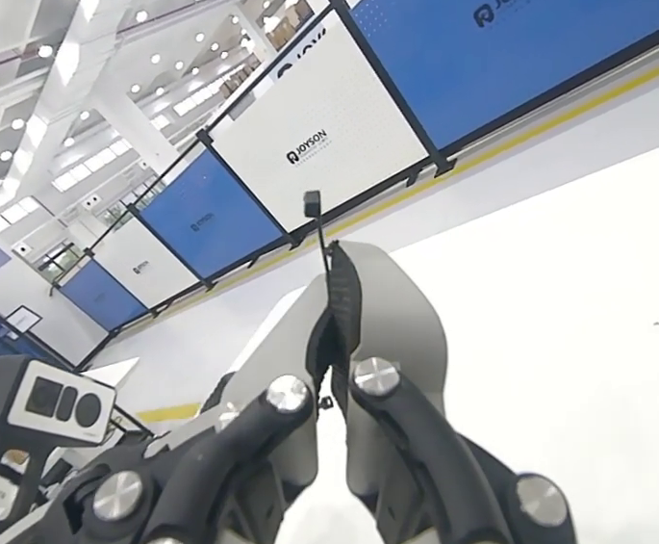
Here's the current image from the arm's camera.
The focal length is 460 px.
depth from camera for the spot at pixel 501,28 198.1 cm
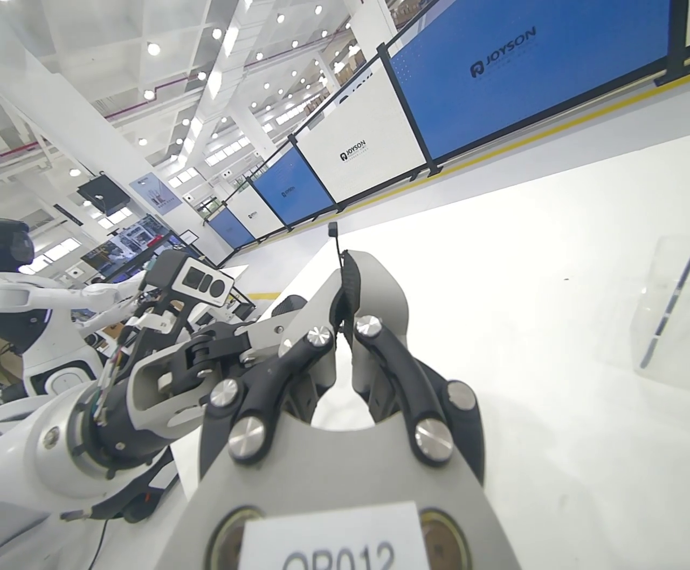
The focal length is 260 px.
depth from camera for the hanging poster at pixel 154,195 459.7 cm
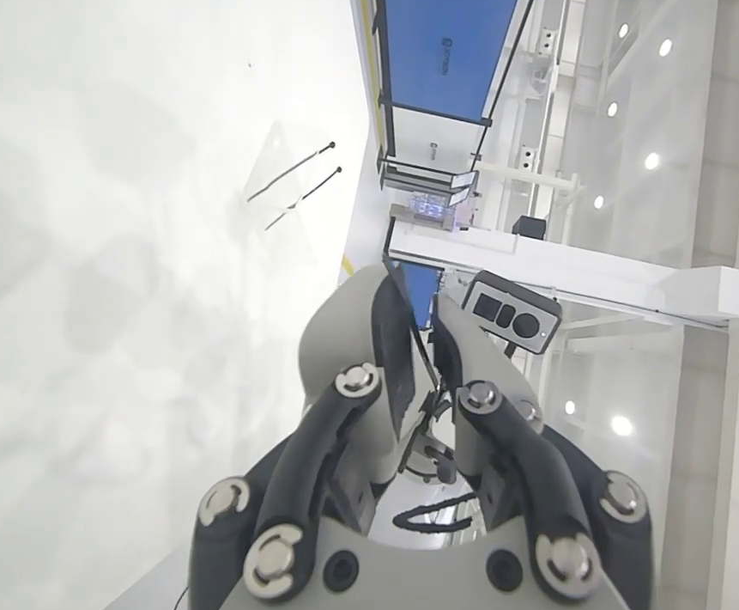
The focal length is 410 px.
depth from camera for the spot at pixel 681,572 335.7 cm
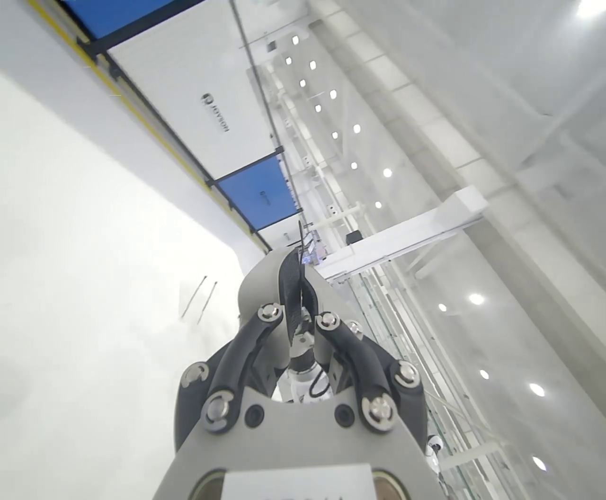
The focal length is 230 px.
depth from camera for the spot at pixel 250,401 6.3 cm
